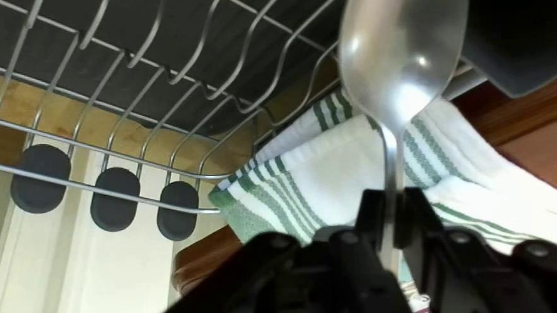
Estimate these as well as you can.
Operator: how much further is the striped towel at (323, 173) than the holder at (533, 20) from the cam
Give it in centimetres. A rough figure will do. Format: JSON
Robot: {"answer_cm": 14}
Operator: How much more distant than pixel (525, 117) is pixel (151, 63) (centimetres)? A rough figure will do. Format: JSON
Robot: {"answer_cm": 11}
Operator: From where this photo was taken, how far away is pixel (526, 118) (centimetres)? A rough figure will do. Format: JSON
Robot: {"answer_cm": 26}
